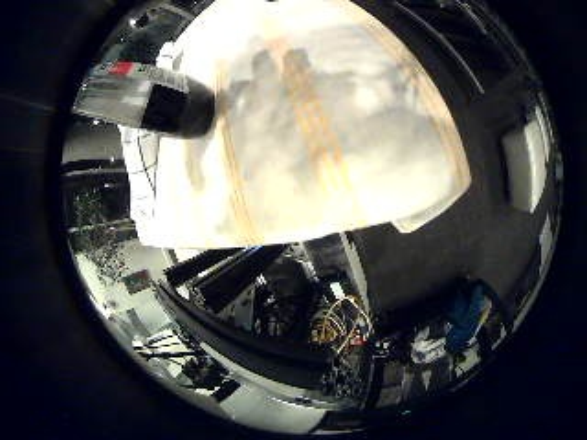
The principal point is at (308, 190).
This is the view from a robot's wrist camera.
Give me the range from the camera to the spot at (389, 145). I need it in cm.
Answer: approximately 6.4 cm
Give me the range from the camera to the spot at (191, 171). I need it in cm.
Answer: approximately 11.0 cm
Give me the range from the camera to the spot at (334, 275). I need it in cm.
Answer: approximately 39.1 cm
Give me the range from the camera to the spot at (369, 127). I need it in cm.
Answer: approximately 6.6 cm
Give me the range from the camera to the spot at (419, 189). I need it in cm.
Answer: approximately 6.1 cm
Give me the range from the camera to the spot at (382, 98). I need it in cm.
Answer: approximately 6.3 cm
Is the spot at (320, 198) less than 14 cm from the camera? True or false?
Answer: true
